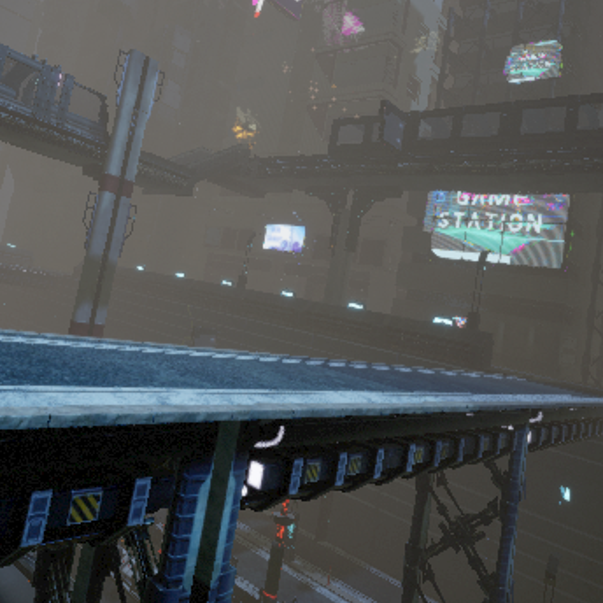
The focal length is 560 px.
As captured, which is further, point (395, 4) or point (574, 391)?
point (395, 4)

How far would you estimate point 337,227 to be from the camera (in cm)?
4196

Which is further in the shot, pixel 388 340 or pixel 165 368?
pixel 388 340

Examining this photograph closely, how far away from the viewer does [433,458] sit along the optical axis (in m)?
13.6

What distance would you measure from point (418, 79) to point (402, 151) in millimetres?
28720

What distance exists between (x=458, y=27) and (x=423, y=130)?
649 inches

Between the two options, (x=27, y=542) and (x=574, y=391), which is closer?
(x=27, y=542)

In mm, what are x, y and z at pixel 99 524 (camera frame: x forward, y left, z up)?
(6897, 2492, -2670)

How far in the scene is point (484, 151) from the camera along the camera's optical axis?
34381mm

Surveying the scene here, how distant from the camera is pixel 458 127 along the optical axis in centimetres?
3531

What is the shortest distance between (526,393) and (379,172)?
834 inches

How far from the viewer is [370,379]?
14.5 metres

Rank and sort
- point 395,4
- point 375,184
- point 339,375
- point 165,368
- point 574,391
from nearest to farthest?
point 165,368
point 339,375
point 574,391
point 375,184
point 395,4

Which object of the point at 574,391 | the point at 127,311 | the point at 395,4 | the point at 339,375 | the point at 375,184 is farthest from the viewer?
the point at 395,4

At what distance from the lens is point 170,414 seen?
6155mm

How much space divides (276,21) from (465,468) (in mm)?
53903

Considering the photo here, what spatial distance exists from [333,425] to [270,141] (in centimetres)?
5716

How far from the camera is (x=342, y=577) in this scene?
3285 cm

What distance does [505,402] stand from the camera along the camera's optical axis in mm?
15840

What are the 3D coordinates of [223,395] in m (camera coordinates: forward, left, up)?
(7.98, 1.14, -1.26)

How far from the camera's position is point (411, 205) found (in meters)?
47.8

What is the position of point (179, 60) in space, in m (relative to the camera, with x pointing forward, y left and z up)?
(71.85, 16.71, 33.26)

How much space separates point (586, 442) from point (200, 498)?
26.7m
